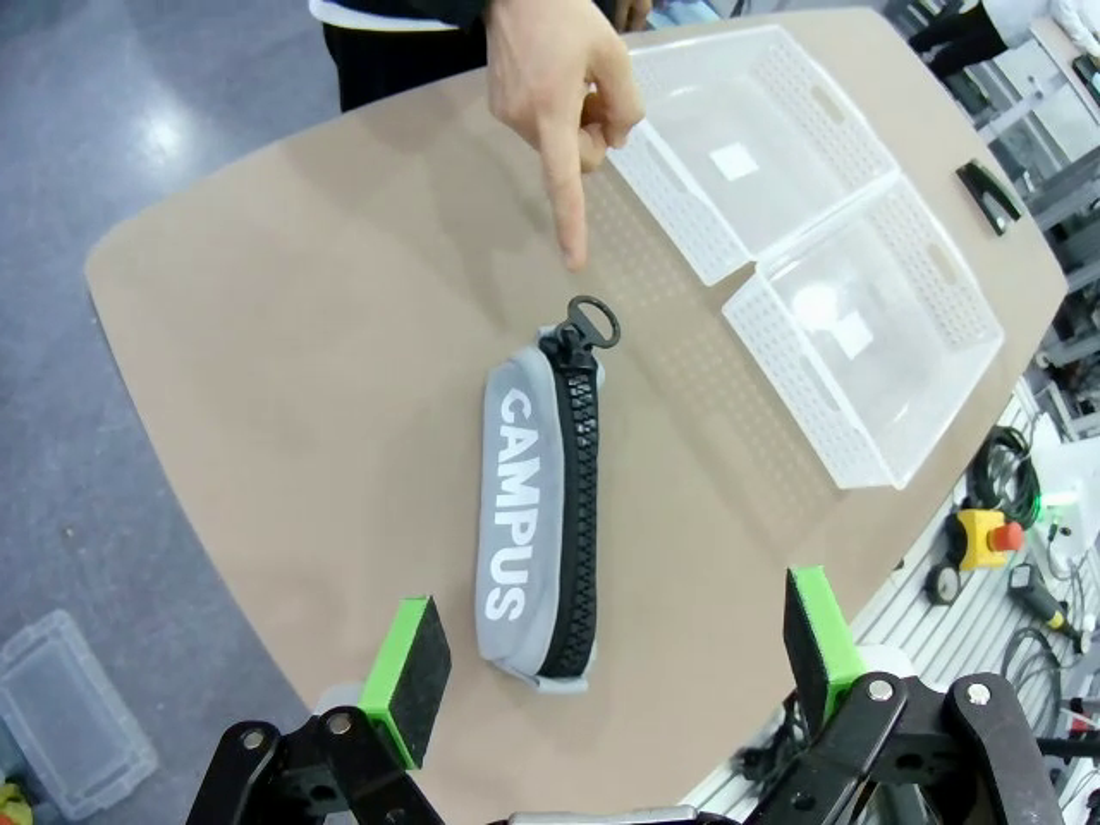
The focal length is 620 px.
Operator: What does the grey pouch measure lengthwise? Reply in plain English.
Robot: 8.4 inches.
